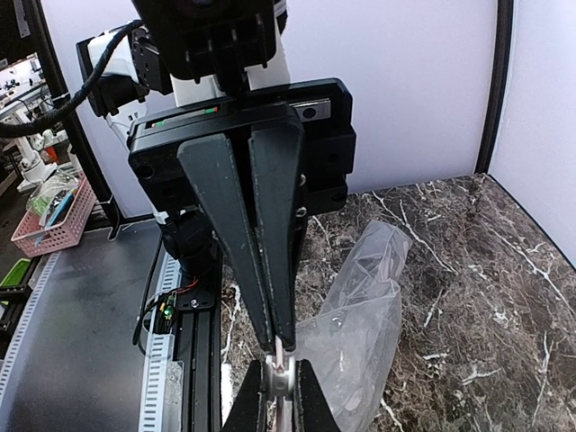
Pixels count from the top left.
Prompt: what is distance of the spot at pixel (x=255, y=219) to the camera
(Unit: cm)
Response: 10.3 cm

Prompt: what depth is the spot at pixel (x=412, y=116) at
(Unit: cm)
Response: 65.6 cm

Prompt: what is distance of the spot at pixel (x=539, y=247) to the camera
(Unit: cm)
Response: 48.7 cm

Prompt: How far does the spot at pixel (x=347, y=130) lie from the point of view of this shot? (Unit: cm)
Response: 13.4 cm

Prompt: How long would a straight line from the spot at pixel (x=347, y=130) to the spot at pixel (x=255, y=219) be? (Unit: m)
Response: 0.064 m

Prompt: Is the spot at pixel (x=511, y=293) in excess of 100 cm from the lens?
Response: no

